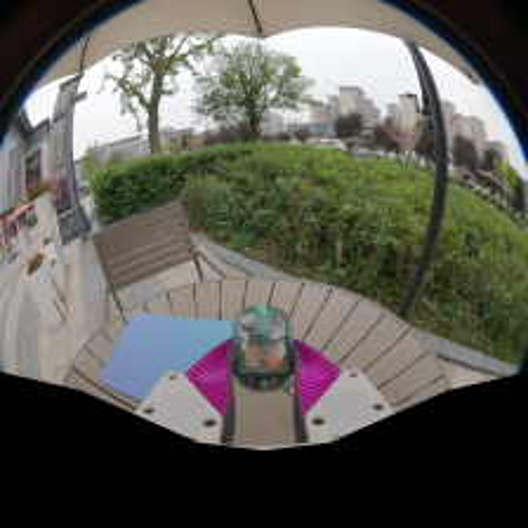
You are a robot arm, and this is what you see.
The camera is 12.5 inches above the table.
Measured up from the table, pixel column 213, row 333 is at 0.0 inches.
